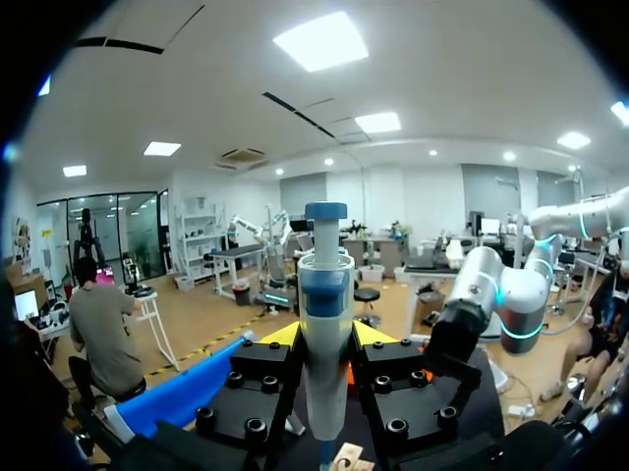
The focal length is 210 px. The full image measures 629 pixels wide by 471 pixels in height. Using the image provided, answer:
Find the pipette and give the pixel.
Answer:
(325, 285)

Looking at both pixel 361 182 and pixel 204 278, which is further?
pixel 361 182

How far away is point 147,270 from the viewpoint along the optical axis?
409.3cm

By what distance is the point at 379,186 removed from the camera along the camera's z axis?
4876 mm

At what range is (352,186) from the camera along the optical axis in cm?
547.4

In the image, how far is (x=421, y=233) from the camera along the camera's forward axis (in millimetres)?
4751

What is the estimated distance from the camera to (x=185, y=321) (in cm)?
221.1

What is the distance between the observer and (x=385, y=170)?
4747 millimetres

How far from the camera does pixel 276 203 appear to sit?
636.7 cm

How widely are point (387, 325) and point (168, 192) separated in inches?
200.87

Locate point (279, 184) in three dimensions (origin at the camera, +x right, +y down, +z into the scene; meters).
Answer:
(-1.445, -1.939, 6.371)

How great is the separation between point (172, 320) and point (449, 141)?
5.175 m

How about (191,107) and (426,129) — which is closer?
(191,107)

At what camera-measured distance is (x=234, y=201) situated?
502.6 cm

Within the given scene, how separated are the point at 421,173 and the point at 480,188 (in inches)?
63.55

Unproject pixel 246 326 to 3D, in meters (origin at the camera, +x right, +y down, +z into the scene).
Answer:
(-0.940, 0.966, 2.241)

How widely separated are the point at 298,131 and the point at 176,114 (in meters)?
1.898

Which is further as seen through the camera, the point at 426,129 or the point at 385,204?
the point at 385,204
